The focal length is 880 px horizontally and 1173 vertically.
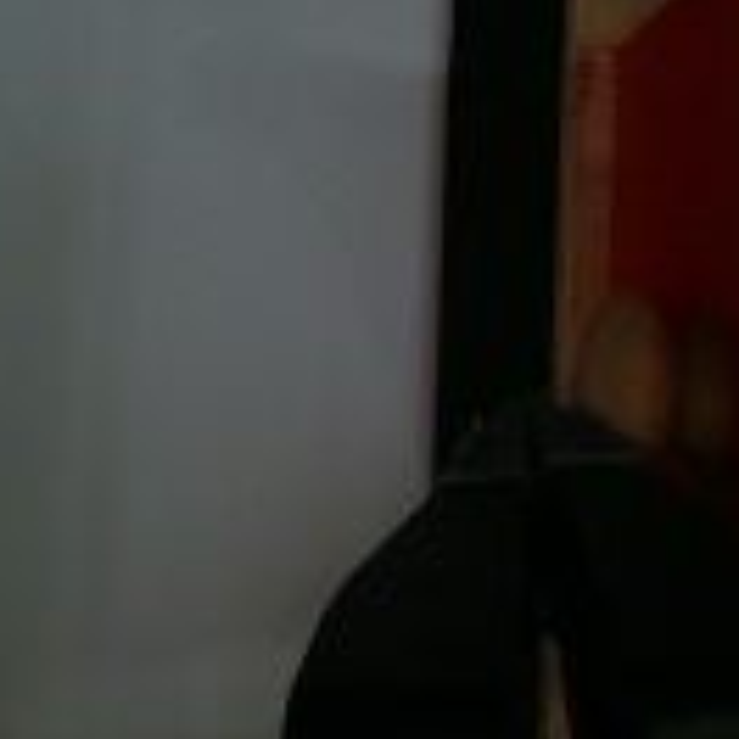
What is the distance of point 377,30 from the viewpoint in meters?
0.201

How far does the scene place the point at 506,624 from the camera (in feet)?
0.270

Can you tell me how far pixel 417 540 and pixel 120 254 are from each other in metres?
0.112

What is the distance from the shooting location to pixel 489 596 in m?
0.087

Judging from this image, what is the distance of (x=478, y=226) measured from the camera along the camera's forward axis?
20.1cm

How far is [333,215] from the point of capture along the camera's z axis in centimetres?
19.6

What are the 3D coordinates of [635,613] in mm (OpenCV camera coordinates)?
(25, 17, 81)

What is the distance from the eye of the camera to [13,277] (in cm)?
18.7

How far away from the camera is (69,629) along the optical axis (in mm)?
184

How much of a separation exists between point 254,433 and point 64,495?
0.126ft

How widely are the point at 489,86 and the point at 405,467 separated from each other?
2.74 inches

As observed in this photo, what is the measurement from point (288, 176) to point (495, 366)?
56mm

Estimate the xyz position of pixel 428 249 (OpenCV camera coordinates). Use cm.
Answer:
(1.4, -2.0, 19.9)

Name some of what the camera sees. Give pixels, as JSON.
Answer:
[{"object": "small pale knob", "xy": [652, 372]}]

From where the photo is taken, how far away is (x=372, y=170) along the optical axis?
7.80 inches
